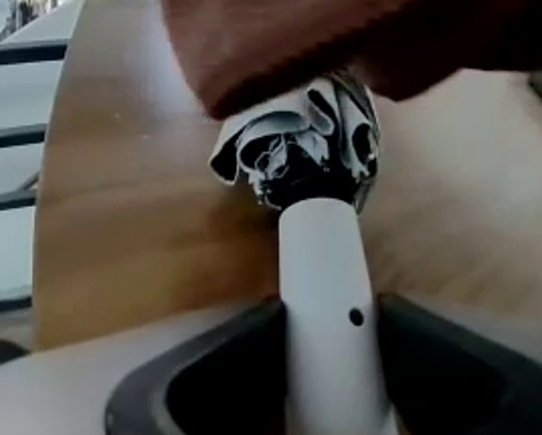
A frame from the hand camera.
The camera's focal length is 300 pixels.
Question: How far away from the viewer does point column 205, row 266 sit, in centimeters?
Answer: roughly 13.2 cm

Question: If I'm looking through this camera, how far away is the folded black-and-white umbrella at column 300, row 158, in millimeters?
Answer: roughly 101 mm

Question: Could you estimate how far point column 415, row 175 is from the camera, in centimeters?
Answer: roughly 20.3 cm

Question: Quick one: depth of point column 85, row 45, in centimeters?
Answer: roughly 22.4 cm

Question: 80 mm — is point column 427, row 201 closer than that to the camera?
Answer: no

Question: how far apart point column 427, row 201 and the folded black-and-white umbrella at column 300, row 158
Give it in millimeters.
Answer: roughly 126 mm

